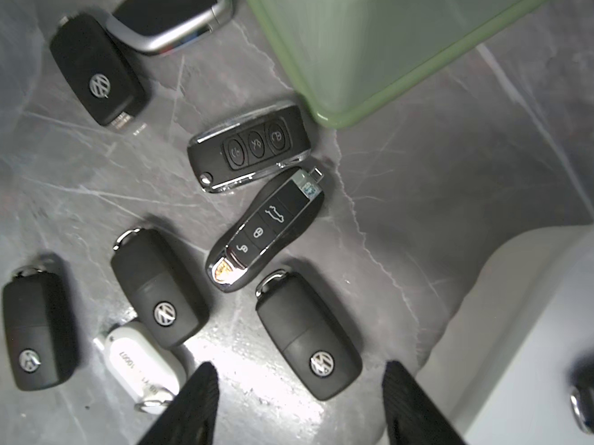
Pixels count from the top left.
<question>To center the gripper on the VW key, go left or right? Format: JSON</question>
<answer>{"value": "right"}</answer>
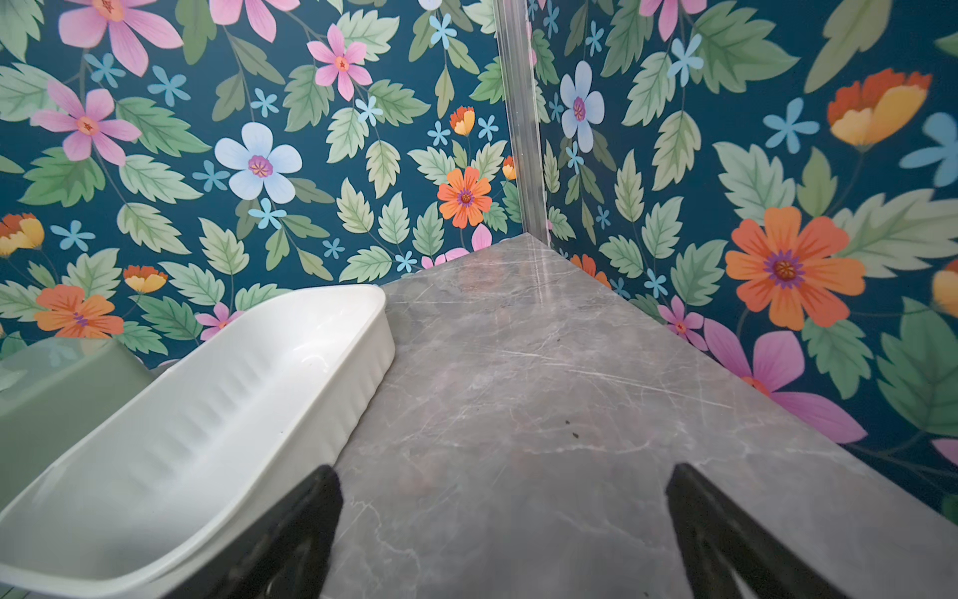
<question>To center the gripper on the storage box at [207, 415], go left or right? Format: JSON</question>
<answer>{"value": "left"}</answer>
